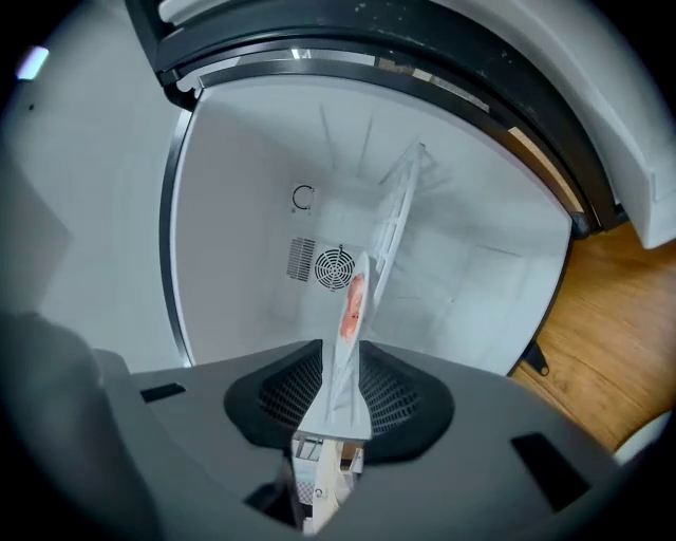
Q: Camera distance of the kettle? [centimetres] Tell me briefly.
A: I can't tell, because I don't see any kettle.
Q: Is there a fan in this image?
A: yes
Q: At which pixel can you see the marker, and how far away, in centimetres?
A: No marker in view, so I can't say.
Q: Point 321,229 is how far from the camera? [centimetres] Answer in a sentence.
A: The distance from the camera to point 321,229 comes out to 30.0 cm.
